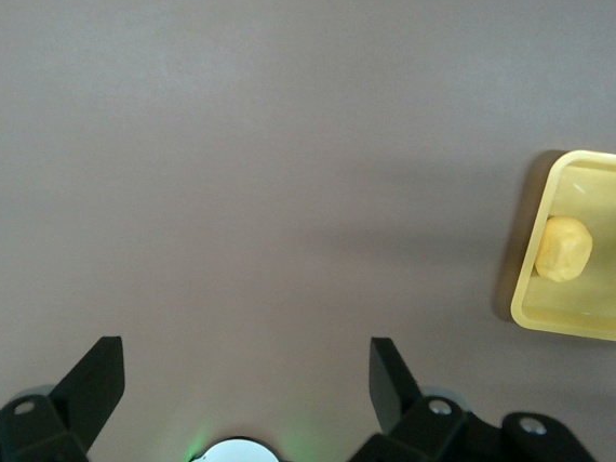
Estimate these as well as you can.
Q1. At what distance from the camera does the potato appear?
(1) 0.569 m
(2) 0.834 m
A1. 1

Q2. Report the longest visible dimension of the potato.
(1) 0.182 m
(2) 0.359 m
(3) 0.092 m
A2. 3

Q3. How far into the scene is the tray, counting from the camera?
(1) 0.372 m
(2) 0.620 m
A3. 2

